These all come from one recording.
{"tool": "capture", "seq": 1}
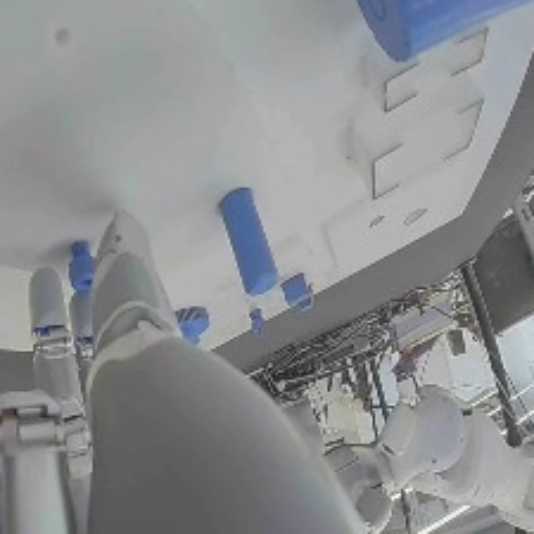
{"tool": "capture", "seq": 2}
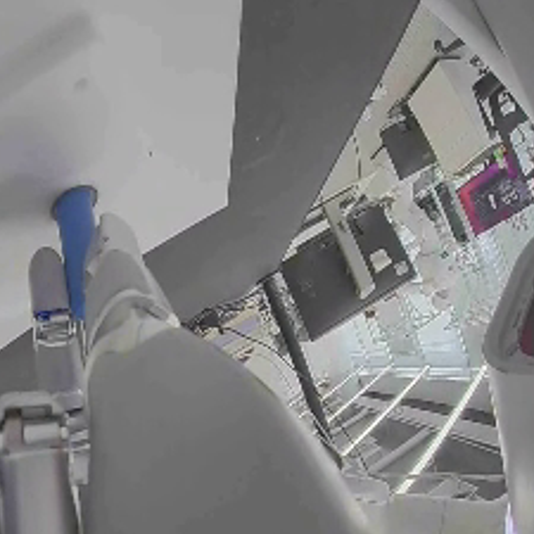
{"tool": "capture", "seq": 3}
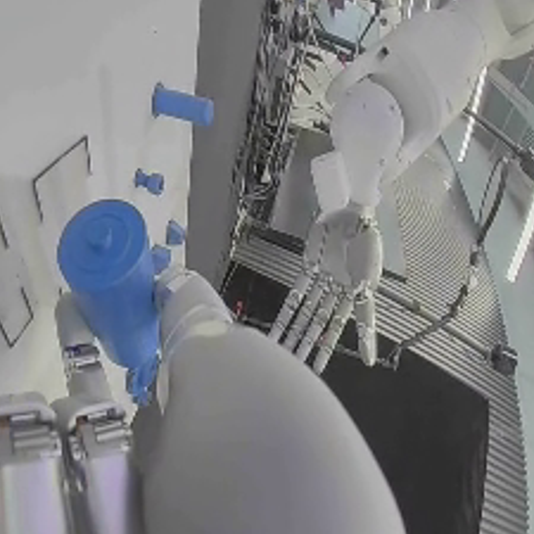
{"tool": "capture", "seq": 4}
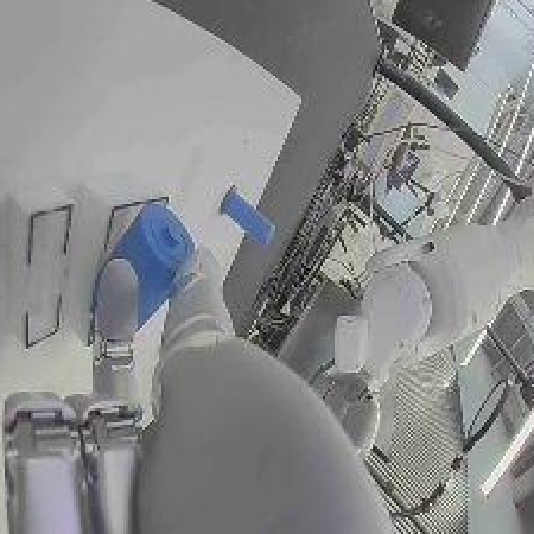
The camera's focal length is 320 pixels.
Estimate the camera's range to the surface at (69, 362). Looks like 162 millimetres.
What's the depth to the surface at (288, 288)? Somewhere near 875 millimetres.
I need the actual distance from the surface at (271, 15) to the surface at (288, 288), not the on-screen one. Best guess: 700 millimetres.
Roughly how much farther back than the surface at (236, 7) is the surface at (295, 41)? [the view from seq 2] Looks like 38 millimetres.
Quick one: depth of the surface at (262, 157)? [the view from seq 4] It's 287 millimetres away.
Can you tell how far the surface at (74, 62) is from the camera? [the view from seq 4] The camera is 90 millimetres from the surface at (74, 62).
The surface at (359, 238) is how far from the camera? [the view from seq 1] Depth: 287 millimetres.
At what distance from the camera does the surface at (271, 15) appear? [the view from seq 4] Roughly 200 millimetres.
